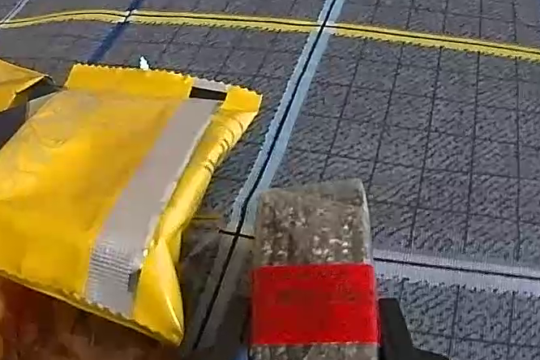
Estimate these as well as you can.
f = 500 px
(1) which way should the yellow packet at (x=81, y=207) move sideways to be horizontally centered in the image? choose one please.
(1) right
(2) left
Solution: (1)
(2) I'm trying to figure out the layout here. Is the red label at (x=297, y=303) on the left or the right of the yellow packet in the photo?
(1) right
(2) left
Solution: (1)
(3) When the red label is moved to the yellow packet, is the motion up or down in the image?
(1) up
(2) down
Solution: (1)
